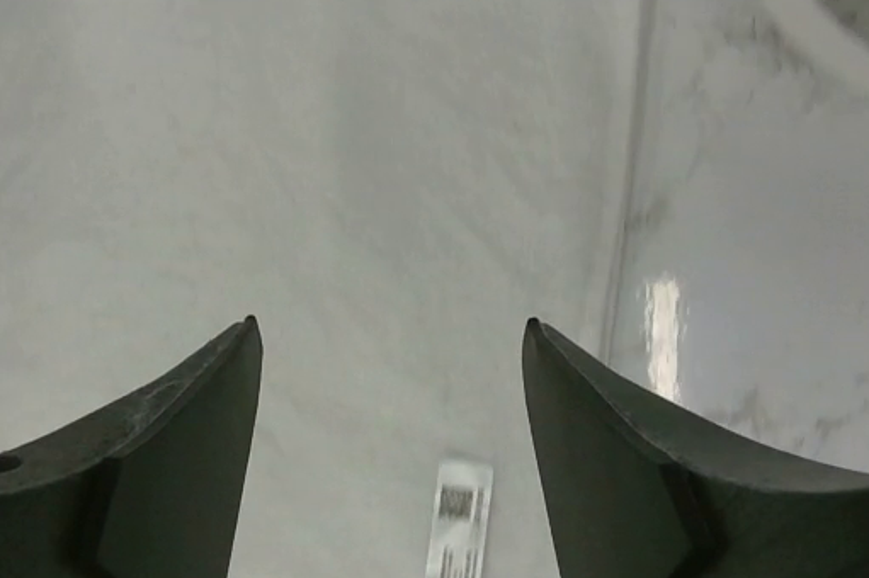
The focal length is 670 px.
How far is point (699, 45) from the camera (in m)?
0.278
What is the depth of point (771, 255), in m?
0.274
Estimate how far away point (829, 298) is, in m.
0.269
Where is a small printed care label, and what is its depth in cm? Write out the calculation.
Pixel: (463, 492)
Edges: (431, 540), (483, 546)
Size in pixels = √((483 - 431)² + (546 - 540)²) = 52 px
Real size ≈ 2.6 cm
Distance = focal length × real size / size in pixels = 670 × 2.6 / 52 = 33.5 cm
